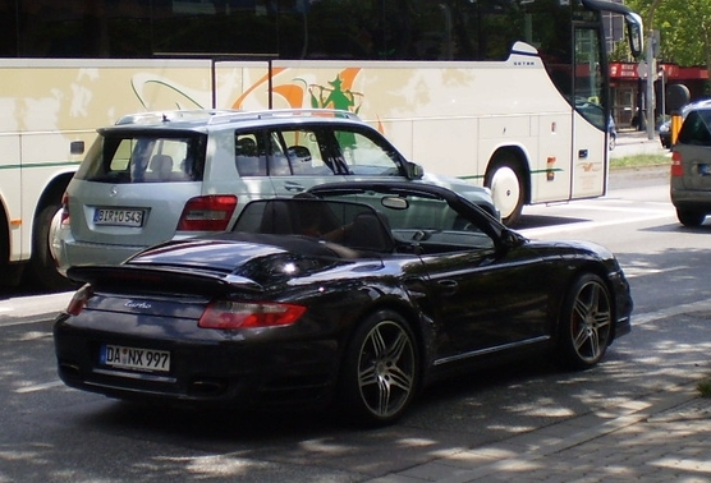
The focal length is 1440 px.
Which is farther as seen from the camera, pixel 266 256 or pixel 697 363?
pixel 697 363

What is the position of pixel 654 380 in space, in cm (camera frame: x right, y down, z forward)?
(199, 92, 961)

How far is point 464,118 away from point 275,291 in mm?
12750

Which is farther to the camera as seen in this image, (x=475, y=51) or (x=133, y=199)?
(x=475, y=51)

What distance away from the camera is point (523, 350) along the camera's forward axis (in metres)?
9.32

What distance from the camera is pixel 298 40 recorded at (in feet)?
56.8

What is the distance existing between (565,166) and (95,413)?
14.7m

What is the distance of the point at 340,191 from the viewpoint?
958cm

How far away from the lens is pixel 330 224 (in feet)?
29.2

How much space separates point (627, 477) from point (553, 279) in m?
3.06

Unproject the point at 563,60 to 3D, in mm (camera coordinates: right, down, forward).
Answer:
(3202, -2788, 22172)

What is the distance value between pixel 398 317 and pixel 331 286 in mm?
548

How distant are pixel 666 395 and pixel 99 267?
137 inches

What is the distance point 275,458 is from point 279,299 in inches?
32.8

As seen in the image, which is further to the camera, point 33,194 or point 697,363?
point 33,194

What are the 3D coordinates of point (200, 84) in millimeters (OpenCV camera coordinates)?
(-1745, -1760, 16119)

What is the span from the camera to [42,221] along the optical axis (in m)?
14.7

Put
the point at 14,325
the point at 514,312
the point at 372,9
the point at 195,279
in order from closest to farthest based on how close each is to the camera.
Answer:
1. the point at 195,279
2. the point at 514,312
3. the point at 14,325
4. the point at 372,9

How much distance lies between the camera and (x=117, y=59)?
1521 centimetres

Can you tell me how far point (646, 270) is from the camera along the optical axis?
15.9 m

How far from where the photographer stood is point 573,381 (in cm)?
958

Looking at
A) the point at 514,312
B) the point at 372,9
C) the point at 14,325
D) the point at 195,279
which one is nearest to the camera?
the point at 195,279

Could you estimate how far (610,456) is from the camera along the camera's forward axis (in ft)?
23.2
